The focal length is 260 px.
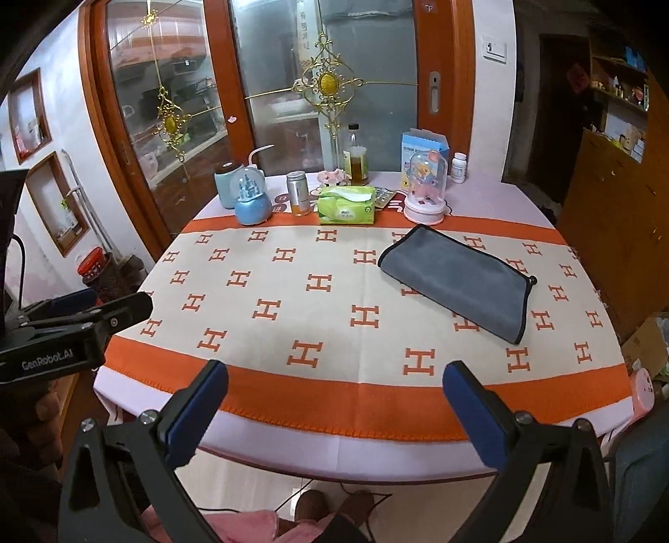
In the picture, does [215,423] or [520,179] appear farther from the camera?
[520,179]

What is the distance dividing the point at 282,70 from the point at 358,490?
157.6 cm

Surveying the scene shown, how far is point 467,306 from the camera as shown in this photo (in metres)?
0.398

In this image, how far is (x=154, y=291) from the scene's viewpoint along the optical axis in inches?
20.54

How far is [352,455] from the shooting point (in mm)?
278

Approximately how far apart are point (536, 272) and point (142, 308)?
674mm

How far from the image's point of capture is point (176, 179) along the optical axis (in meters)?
1.018

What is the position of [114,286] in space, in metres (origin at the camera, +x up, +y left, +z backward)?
(0.003, 1.362, -1.143)

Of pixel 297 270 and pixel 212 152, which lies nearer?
pixel 297 270

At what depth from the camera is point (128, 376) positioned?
360 millimetres

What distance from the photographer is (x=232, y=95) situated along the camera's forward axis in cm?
67.3

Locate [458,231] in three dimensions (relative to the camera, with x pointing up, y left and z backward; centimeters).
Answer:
(13.8, -30.5, -57.0)

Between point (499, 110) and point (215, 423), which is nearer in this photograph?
point (215, 423)

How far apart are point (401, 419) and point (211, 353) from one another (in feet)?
1.060

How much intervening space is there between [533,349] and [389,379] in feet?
0.876

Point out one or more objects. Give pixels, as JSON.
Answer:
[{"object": "wooden cabinet", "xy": [615, 209]}]

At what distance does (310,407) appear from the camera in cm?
32.8

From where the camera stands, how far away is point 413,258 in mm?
488
